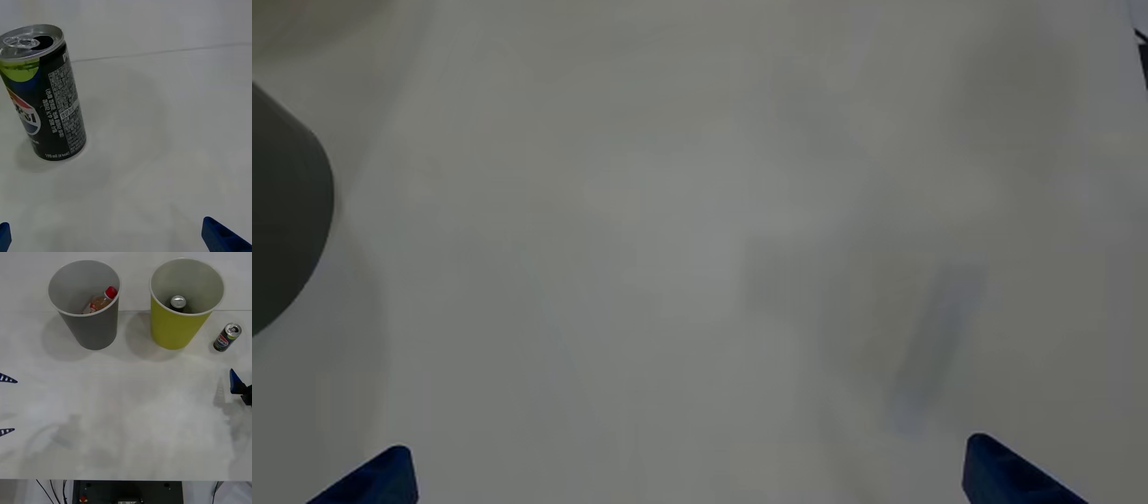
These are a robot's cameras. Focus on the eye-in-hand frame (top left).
Please check if the can at (42, 94)'s width goes beyond 30 mm. Return JSON.
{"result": true}
Give an estimate of the overall length of the can at (42, 94). In mm, please. No need to be exact. Return JSON.
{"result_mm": 111}
Say the depth of the can at (42, 94). In mm, please. No need to be exact. Return JSON.
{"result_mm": 185}
